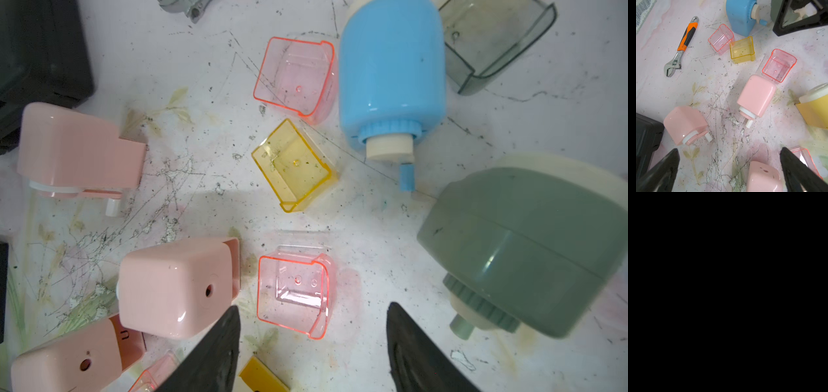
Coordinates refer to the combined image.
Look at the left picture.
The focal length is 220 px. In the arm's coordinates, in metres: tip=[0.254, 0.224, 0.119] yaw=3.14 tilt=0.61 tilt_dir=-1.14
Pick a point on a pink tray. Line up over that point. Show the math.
Pink tray: at (293, 292)
Spot straight below the gripper: (344, 264)
Gap right in the picture ~ -0.048 m
Gap up in the picture ~ -0.027 m
Picture right, in the arm's axes = (cos(yaw), sin(yaw)) = (cos(3.14), sin(3.14)) = (-1.000, 0.002)
Picture up, in the arm's axes = (-sin(yaw), cos(yaw)) = (-0.002, -1.000)
Move = gap right * picture right + gap up * picture up = -0.048 * (-1.000, 0.002) + (-0.027) * (-0.002, -1.000) = (0.048, 0.027) m
New position = tip + move = (0.254, 0.224) + (0.048, 0.027) = (0.302, 0.251) m
Distance to move = sqrt(0.048**2 + 0.027**2) = 0.055 m
Lined up before moving (within 0.02 m)? 0.055 >= 0.02, so no
